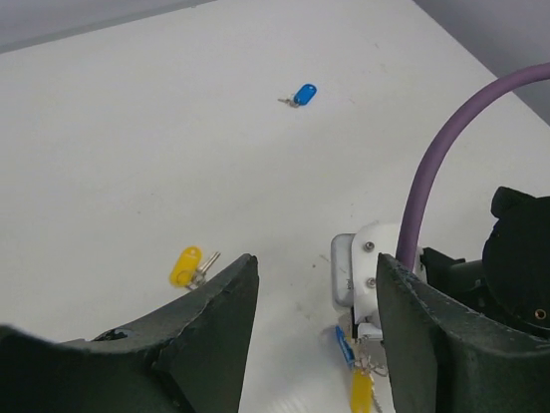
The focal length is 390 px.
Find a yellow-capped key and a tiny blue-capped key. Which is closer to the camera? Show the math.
Yellow-capped key: pixel (180, 278), depth ≈ 41.7 cm
Tiny blue-capped key: pixel (306, 92), depth ≈ 58.2 cm
Comparison: 41.7 < 58.2
Answer: yellow-capped key
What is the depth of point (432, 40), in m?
0.72
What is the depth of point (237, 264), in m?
0.12
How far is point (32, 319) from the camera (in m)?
0.37
